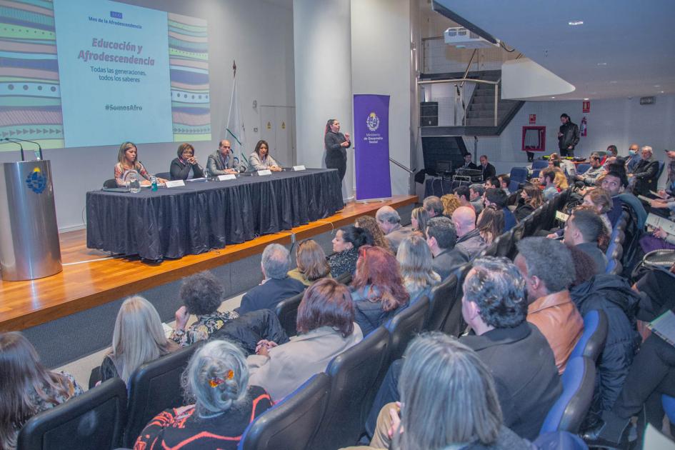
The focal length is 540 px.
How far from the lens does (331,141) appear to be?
7.90m

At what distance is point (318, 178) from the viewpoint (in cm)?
714

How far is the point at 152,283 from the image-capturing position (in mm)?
4547

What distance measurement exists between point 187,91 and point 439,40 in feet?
25.2

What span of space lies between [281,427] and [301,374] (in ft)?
1.68

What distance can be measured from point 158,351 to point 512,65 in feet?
34.9

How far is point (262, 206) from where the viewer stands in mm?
6078

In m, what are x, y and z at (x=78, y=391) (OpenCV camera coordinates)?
(-1.07, 0.68, 2.21)

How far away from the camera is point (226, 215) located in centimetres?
567

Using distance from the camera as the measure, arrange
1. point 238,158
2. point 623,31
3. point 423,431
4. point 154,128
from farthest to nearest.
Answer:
point 238,158 → point 154,128 → point 623,31 → point 423,431

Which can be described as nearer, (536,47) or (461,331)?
(461,331)

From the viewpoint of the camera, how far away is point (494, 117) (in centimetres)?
1095

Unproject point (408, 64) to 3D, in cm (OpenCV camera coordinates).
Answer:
(133, -302, 1012)

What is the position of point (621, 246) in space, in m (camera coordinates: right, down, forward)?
(2.04, 0.16, 3.86)

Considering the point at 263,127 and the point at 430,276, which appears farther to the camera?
the point at 263,127

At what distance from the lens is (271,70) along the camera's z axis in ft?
33.9

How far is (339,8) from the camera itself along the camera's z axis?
8.29 meters

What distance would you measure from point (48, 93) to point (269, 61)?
15.2 ft

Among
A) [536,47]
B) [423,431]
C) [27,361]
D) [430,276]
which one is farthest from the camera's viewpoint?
[536,47]

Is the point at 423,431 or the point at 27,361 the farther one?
the point at 27,361

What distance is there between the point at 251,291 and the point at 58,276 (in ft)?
7.74

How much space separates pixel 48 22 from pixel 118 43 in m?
0.87

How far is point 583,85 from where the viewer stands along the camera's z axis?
8.55m
